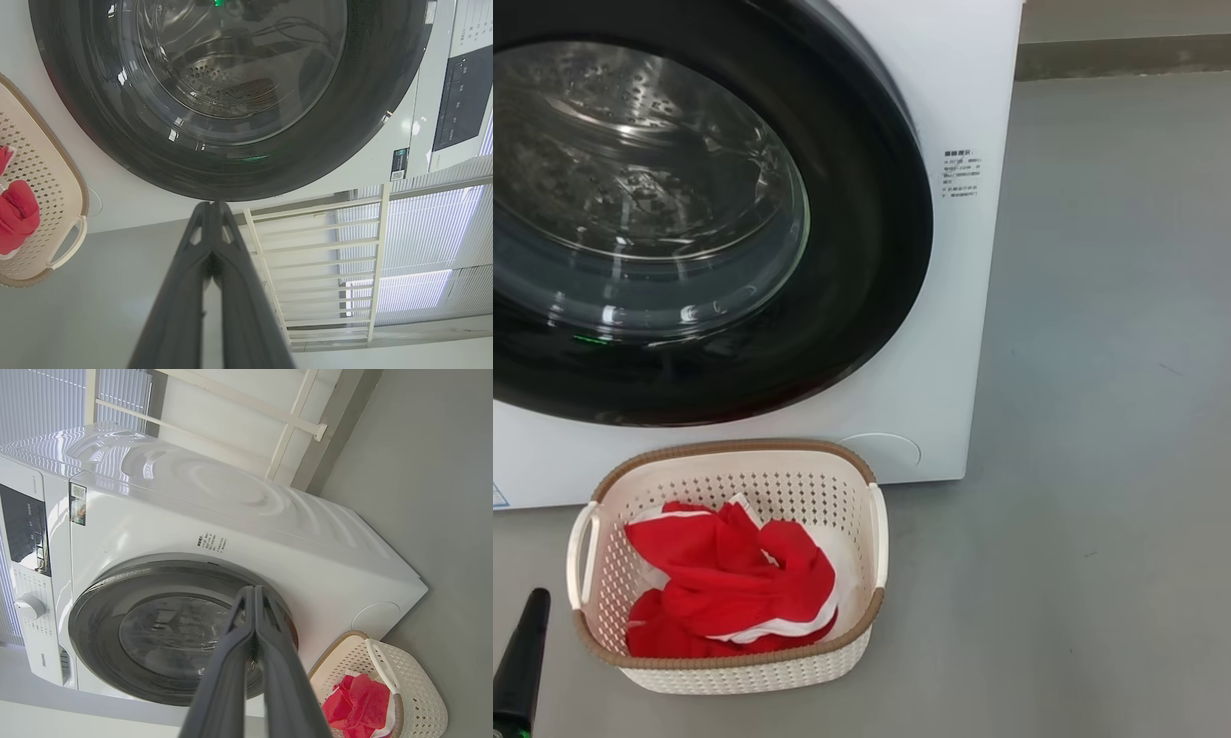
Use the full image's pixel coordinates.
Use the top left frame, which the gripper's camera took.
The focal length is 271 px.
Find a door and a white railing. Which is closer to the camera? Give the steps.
Door: at (370, 110), depth ~ 36.6 cm
White railing: at (320, 259), depth ~ 214.2 cm
Comparison: 36.6 < 214.2
Closer: door
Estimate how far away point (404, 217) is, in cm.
175.9
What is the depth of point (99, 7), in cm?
33.1
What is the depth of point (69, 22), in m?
0.329
